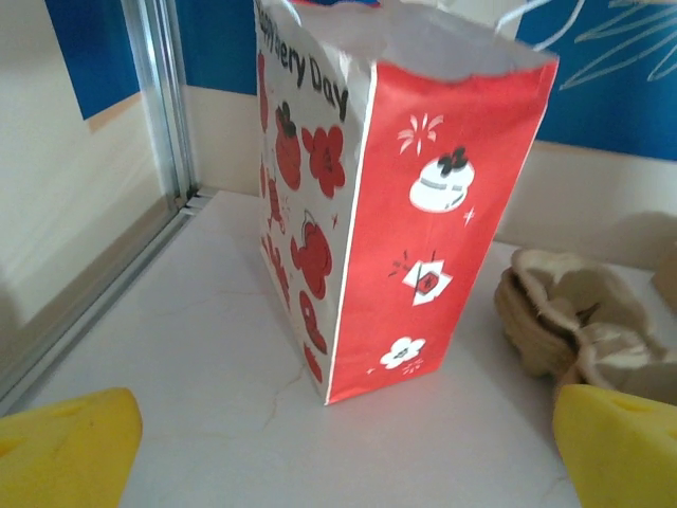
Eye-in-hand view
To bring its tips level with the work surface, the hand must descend 8.7 in.
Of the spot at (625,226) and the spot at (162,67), the spot at (625,226) is lower.
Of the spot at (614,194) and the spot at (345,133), the spot at (614,194) is lower.
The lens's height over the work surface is 12.1 in.
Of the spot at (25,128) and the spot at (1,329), the spot at (25,128) is higher.
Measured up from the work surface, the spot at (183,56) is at 6.5 in.
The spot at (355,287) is 5.3 in above the work surface.
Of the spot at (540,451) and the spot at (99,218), the spot at (99,218) is higher.
